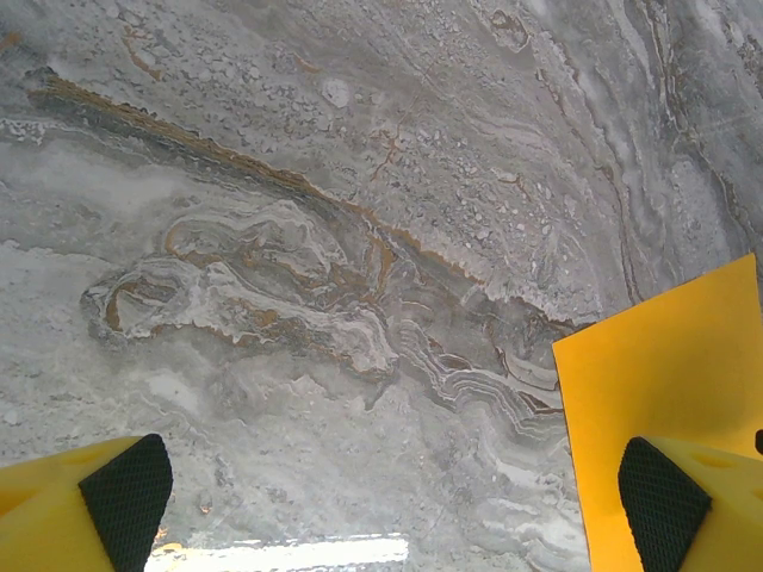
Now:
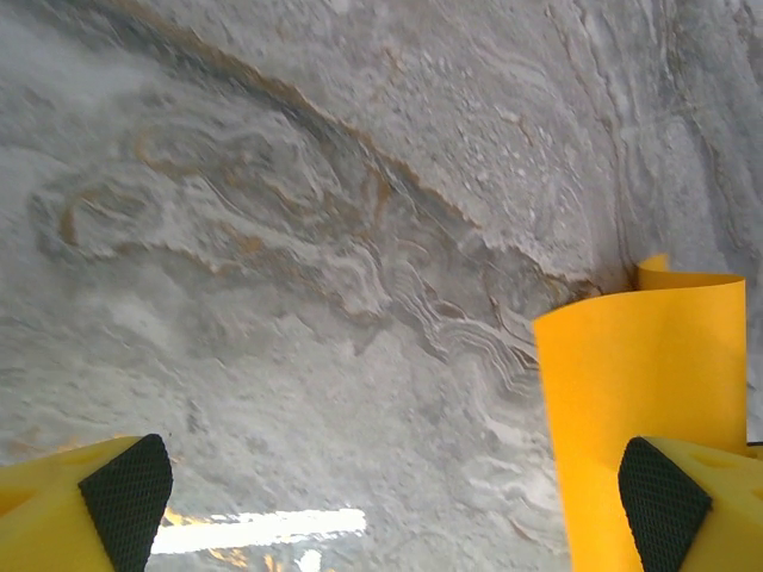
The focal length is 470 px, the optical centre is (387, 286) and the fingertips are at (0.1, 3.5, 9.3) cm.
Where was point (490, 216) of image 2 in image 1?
[491, 271]
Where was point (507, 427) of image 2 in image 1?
[519, 469]
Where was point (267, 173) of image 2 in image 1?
[280, 253]
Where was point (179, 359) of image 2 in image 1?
[207, 421]
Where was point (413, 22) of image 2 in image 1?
[408, 104]
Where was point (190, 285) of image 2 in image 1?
[215, 356]
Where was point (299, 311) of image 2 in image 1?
[312, 372]
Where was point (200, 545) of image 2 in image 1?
out of view
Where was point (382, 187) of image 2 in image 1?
[385, 255]
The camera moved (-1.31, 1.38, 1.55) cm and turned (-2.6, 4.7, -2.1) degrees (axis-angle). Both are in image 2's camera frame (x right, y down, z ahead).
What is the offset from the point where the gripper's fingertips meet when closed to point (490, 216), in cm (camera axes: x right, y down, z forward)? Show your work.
Match in image 1: (491, 271)
Lens distortion: small
With the camera's turn undone = (491, 271) rotated by (2.6, -4.7, 2.1) degrees = (452, 253)
Shift in x = 452 - 490 = -38 px
Pixels from centre = 452 - 387 = 65 px
Depth = (focal length · move right - pixels from centre · move ahead) / shift = (470 · (-1.31) - 65 · 1.55) / (-38) = (-615.7 - 100.75) / (-38) = -716.45 / (-38) = 18.9 cm
Right of the camera = (x - centre x) · depth / focal length = (490 - 387) · 18.9 / 470 = 4.1 cm
Down from the camera = (y - centre y) · depth / focal length = (216 - 286) · 18.9 / 470 = -2.8 cm
Offset = (right, down, depth) - fingertips = (4.1, -2.8, 18.9) - (0.1, 3.5, 9.3) = (4.0, -6.3, 9.6) cm
Between the fingers? no
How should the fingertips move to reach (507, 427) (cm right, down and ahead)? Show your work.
Match in image 1: (519, 469)
Lens distortion: small
With the camera's turn undone = (519, 469) rotated by (2.6, -4.7, 2.1) degrees = (470, 446)
Shift in x = 470 - 507 = -37 px
Pixels from centre = 470 - 387 = 83 px
Depth = (focal length · move right - pixels from centre · move ahead) / shift = (470 · (-1.31) - 83 · 1.55) / (-37) = (-615.7 - 128.65) / (-37) = -744.35 / (-37) = 20.1 cm
Right of the camera = (x - centre x) · depth / focal length = (507 - 387) · 20.1 / 470 = 5.1 cm
Down from the camera = (y - centre y) · depth / focal length = (427 - 286) · 20.1 / 470 = 6.0 cm
Offset = (right, down, depth) - fingertips = (5.1, 6.0, 20.1) - (0.1, 3.5, 9.3) = (5.0, 2.5, 10.8) cm
Between the fingers? no
